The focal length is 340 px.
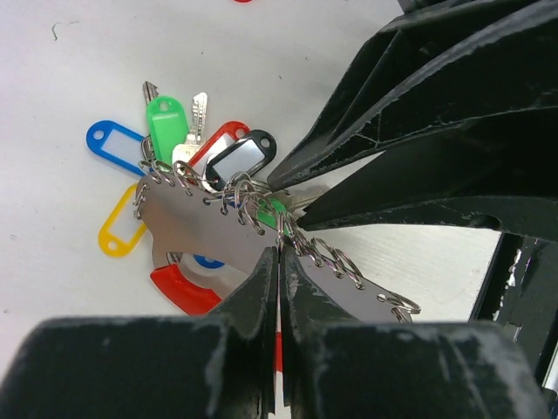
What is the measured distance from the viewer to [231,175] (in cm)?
20.1

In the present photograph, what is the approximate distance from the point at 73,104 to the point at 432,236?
0.235 m

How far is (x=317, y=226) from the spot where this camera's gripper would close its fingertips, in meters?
0.021

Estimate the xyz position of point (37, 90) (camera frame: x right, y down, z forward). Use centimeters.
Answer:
(-14.6, -7.0, 19.9)

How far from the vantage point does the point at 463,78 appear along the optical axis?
0.265ft

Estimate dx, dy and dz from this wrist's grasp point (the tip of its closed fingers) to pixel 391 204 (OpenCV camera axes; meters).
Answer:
(0.041, -0.021, -0.024)

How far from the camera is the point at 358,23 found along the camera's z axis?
214mm

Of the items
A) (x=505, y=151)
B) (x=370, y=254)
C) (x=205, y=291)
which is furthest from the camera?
(x=370, y=254)

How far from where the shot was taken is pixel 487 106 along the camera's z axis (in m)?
0.081

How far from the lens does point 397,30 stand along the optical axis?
0.411 feet

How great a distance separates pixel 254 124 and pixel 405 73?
0.345 ft

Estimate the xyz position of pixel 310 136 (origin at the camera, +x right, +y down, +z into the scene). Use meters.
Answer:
(0.012, -0.032, 0.151)

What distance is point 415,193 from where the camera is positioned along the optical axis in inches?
4.69

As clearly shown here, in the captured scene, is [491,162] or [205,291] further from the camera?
[205,291]

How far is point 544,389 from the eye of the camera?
22.0cm

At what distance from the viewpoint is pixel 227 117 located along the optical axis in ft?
0.680

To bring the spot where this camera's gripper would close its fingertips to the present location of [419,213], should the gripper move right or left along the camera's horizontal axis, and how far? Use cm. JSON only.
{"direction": "right", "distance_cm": 5.1}

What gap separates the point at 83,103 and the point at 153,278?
112mm

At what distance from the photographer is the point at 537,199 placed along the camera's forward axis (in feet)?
0.299

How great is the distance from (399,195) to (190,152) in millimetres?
130

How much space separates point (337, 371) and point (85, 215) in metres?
0.211

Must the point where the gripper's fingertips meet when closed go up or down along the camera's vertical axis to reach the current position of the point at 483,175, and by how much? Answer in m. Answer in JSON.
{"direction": "up", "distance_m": 0.029}

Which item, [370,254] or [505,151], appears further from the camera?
[370,254]

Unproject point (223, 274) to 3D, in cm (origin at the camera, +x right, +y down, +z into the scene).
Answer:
(-3.5, 3.8, 19.6)

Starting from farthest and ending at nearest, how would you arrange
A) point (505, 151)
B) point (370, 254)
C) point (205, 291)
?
point (370, 254) > point (205, 291) > point (505, 151)

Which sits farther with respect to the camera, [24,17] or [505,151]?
[24,17]

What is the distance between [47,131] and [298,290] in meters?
0.191
